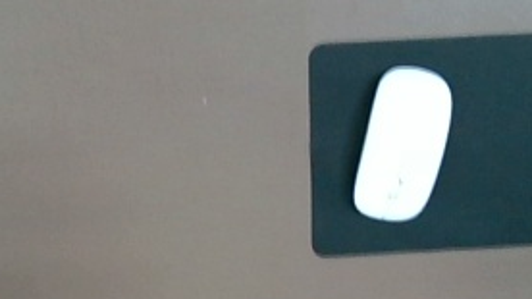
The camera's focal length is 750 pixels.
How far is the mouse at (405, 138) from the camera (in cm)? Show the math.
Physical size ≈ 11.5 cm
Edge pixels: (388, 220), (421, 67)
Size in the image = √((421 − 388)² + (220 − 67)²) = 157 px
Distance = focal length × physical size / size in the image = 750 × 11.5 / 157 = 54.9 cm
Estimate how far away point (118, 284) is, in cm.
59.4
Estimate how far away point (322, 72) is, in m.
0.551
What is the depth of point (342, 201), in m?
0.578
